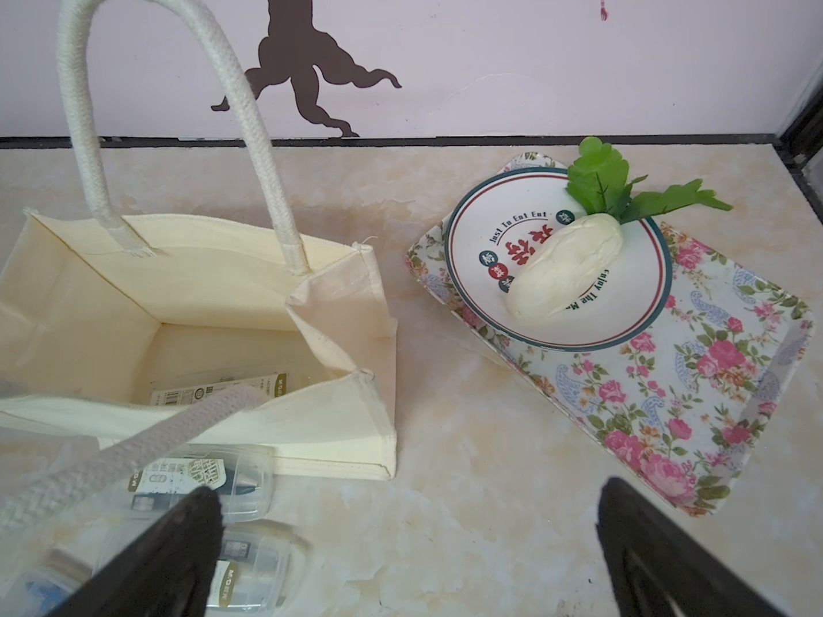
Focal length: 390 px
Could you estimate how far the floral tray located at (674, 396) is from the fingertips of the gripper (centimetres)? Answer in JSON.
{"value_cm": 30.3}
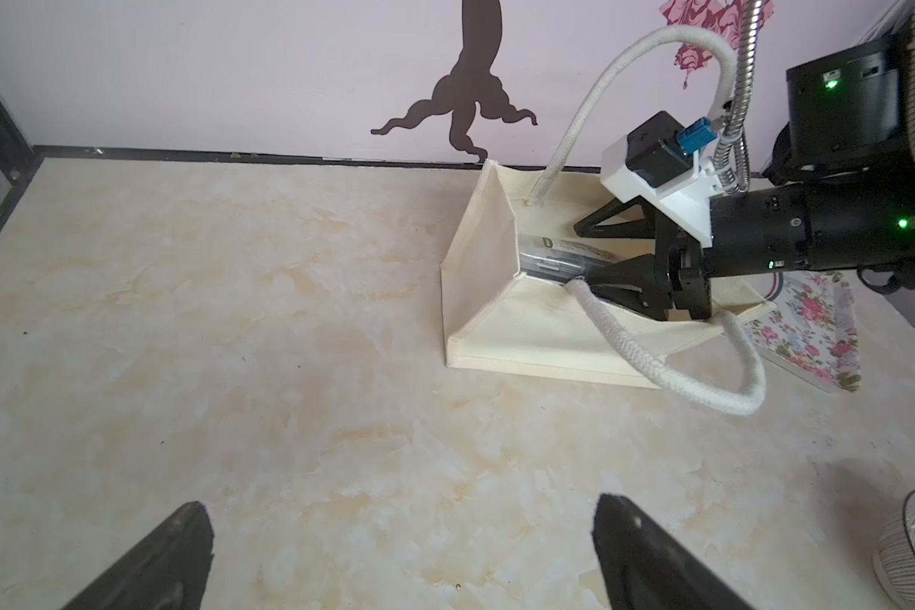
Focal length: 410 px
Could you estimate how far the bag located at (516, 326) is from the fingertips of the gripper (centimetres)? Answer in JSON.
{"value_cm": 27.5}
